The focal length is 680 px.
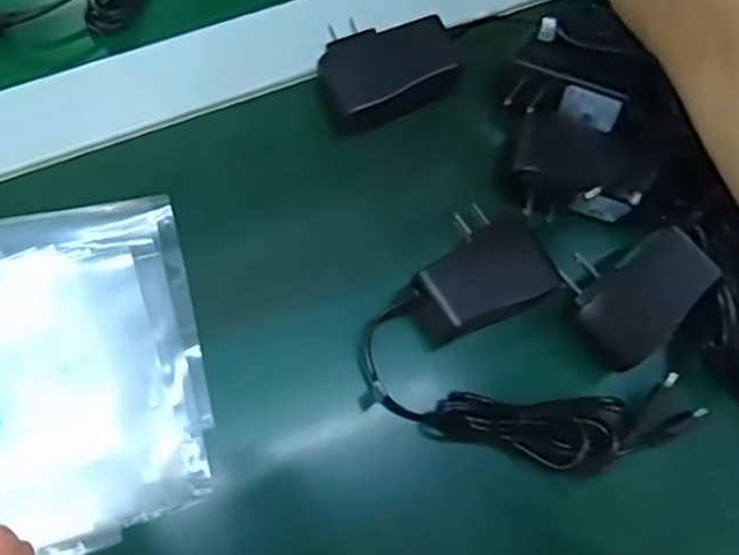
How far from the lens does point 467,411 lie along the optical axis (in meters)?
0.342

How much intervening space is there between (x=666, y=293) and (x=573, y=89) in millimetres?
121

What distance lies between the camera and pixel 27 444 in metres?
0.318

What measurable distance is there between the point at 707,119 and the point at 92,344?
29.5cm

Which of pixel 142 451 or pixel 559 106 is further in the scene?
pixel 559 106

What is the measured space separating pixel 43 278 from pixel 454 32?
0.875 feet

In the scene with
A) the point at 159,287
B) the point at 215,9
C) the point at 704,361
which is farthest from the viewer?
the point at 215,9

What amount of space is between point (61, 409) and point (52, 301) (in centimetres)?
5.5

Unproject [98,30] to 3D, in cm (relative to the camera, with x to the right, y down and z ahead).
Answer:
(-16.5, -14.9, 40.3)

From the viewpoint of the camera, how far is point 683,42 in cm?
30.3

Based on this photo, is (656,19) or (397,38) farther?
(397,38)

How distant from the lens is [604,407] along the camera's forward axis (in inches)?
14.49

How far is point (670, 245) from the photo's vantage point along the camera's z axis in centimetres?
38.0

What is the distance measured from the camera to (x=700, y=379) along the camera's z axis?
1.307 ft

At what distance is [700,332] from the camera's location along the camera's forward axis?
389 millimetres

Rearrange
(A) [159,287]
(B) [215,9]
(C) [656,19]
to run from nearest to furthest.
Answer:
(C) [656,19] < (A) [159,287] < (B) [215,9]

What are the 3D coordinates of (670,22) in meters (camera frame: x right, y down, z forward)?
(0.124, -0.106, 0.308)

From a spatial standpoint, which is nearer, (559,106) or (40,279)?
(40,279)

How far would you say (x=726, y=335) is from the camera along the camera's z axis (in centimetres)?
37.7

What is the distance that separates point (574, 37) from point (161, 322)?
0.899 ft

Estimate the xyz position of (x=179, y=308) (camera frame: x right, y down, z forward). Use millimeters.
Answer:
(-100, 17, 348)

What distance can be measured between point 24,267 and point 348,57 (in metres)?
0.210

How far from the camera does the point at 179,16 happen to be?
43.0 centimetres
